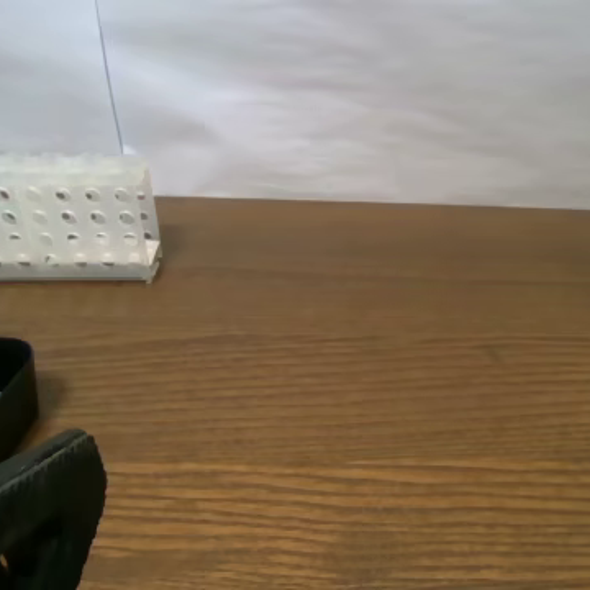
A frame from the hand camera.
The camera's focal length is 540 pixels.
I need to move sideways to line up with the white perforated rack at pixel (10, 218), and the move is 11.6 inches left.
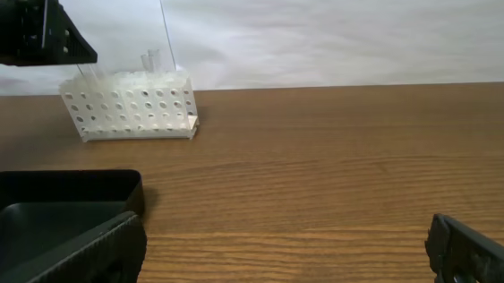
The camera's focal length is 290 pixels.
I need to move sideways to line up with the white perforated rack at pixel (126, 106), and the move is 10.2 inches left.
